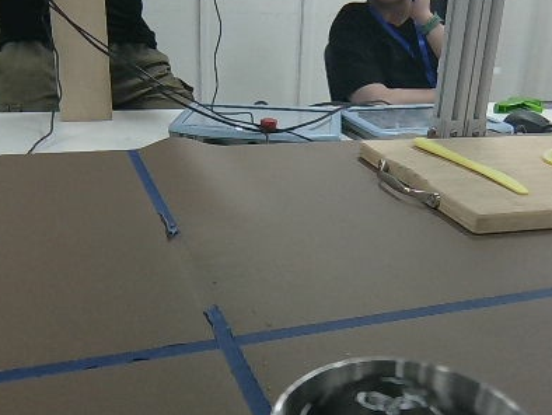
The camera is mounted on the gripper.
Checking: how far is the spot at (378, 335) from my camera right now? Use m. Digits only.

0.366

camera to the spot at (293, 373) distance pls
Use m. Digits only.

0.329

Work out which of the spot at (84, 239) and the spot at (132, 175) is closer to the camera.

spot at (84, 239)

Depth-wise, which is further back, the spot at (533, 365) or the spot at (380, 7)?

spot at (380, 7)

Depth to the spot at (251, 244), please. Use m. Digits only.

0.485

